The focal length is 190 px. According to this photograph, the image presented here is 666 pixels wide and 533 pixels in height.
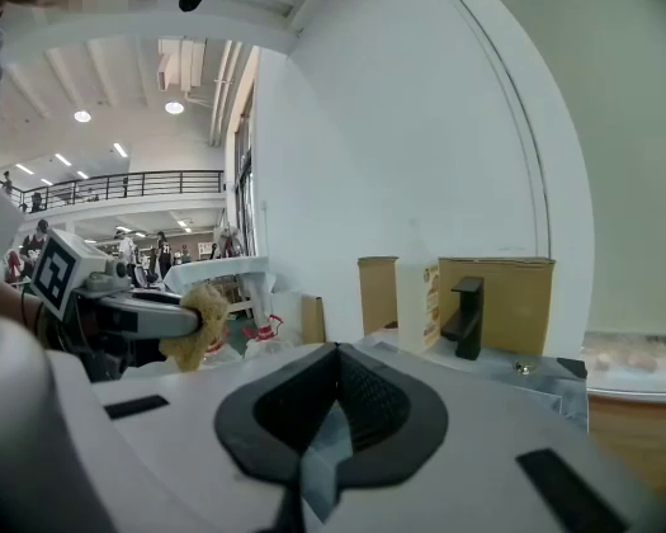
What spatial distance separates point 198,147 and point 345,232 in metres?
5.996

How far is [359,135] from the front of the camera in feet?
2.201

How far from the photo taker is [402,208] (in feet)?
1.894

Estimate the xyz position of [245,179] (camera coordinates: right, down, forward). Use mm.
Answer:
(-1903, -1841, 3707)

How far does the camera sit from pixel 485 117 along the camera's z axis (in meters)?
0.313

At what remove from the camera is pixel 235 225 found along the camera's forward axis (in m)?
4.568

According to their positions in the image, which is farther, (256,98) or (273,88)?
(256,98)

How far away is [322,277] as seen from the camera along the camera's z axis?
103.9 centimetres

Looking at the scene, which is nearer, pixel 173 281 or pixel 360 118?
pixel 360 118

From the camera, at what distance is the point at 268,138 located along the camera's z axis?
160.8cm

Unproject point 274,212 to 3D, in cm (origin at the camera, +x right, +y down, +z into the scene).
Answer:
(-50.6, -45.9, 158.0)

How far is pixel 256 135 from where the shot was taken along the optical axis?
1.955 m

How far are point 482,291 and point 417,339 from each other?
0.572ft

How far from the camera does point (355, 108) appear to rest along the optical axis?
661 mm

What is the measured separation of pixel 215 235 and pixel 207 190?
1496mm

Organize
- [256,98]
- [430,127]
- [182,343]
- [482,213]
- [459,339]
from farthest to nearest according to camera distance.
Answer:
[256,98] > [430,127] > [482,213] > [459,339] > [182,343]

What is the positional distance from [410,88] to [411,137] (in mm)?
185

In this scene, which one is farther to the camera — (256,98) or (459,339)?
(256,98)

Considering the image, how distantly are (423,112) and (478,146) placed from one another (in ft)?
0.710

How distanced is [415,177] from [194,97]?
20.074 ft

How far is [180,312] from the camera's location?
155mm

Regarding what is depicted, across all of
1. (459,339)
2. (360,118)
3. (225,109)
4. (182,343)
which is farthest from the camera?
(225,109)

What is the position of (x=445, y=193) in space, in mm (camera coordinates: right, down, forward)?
(308, -197, 453)
